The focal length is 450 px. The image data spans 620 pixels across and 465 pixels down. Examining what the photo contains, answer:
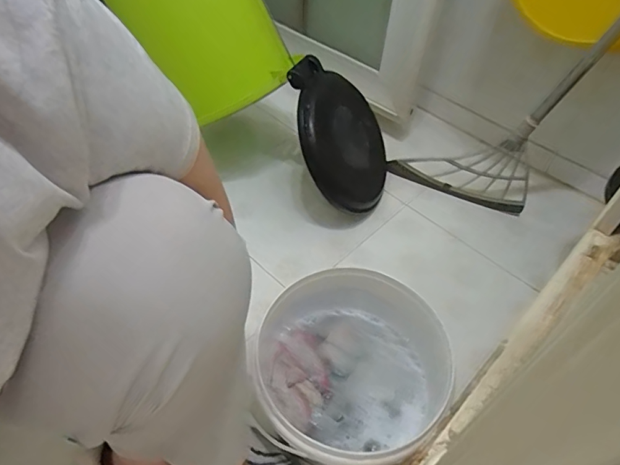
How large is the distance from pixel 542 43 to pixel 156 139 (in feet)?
2.66

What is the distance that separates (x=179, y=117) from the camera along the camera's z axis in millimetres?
293

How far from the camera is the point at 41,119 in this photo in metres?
0.19

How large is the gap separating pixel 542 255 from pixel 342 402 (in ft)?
1.59

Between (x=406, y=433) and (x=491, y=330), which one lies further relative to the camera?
(x=491, y=330)

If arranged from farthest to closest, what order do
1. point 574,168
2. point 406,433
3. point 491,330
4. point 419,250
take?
point 574,168 → point 419,250 → point 491,330 → point 406,433

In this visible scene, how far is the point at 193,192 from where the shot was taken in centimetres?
29.8

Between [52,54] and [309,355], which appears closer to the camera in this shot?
[52,54]

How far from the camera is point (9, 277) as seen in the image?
0.20 m

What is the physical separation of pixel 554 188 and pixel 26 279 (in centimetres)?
99.5

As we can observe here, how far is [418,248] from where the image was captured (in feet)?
2.71

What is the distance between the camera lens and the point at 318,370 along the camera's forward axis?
2.020ft

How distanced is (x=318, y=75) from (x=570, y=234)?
1.853ft

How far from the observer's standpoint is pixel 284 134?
102.4cm

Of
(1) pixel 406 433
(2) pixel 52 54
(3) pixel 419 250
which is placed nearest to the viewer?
(2) pixel 52 54

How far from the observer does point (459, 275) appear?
2.601ft

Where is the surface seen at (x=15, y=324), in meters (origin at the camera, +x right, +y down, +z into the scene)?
(-0.140, 0.044, 0.216)

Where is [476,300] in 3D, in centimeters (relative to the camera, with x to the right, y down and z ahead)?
(27.6, 11.2, 75.2)

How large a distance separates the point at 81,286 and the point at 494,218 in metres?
0.82

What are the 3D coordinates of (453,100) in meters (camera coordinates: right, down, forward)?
(0.333, -0.305, 1.051)

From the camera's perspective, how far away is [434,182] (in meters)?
0.92

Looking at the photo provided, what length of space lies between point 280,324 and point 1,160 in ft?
1.65

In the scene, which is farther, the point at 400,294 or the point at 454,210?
the point at 454,210
